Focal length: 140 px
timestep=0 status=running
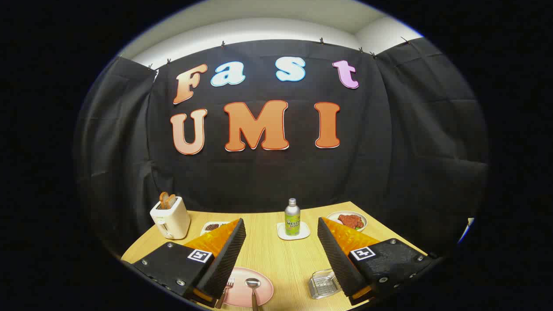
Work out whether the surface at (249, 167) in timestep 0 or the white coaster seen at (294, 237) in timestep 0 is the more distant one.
surface at (249, 167) in timestep 0

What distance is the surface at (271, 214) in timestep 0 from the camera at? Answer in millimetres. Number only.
709

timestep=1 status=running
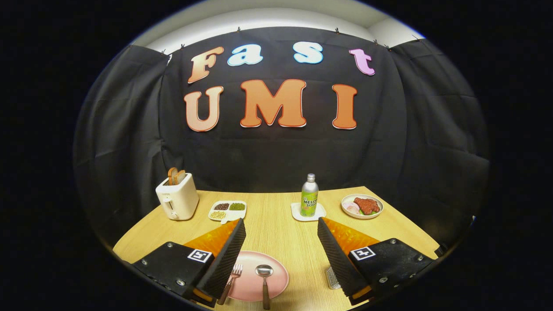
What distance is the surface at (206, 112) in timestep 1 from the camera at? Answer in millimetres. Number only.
735

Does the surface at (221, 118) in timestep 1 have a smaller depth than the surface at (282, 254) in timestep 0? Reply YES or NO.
NO

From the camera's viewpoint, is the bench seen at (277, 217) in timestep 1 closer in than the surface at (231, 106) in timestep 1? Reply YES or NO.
YES

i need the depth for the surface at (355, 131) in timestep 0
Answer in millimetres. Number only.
768

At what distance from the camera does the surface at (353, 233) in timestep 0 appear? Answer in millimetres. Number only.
91

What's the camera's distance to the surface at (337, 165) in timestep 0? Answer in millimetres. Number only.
803

